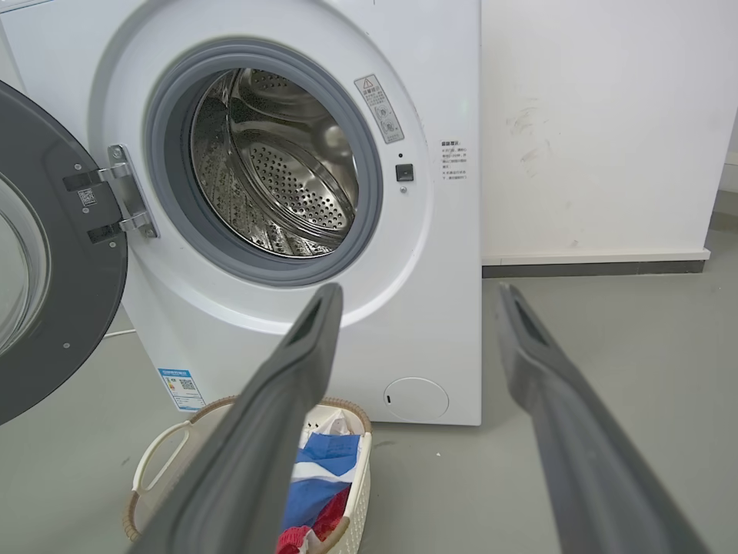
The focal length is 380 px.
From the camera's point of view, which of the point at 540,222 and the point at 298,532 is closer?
the point at 298,532

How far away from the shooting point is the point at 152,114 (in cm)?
53.4

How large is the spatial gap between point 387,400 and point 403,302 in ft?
0.701

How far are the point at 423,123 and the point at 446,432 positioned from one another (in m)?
0.544

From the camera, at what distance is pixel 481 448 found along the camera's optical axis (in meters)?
0.657

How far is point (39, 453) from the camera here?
0.817m

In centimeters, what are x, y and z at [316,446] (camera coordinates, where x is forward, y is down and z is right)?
(57.5, 25.2, -7.8)

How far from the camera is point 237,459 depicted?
0.065 meters

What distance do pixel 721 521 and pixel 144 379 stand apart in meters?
1.171

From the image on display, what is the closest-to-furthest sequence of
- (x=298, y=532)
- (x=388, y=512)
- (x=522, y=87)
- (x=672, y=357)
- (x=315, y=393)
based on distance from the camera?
(x=315, y=393) < (x=298, y=532) < (x=388, y=512) < (x=672, y=357) < (x=522, y=87)

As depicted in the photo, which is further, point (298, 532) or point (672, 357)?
point (672, 357)

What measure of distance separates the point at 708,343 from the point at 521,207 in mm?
558

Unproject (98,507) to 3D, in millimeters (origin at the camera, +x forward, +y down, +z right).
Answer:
(680, 393, -462)

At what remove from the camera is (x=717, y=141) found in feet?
2.748

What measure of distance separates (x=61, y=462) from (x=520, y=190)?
122.0cm

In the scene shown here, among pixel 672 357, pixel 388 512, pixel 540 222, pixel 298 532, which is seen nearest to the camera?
pixel 298 532

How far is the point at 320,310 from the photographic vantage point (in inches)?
3.96

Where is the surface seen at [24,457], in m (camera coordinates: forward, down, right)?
(0.815, 0.367, -0.700)

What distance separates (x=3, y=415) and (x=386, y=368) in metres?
0.524

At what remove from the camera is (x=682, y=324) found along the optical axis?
829mm

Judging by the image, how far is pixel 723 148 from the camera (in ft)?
2.752

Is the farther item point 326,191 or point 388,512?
point 326,191

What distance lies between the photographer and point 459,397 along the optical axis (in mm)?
635
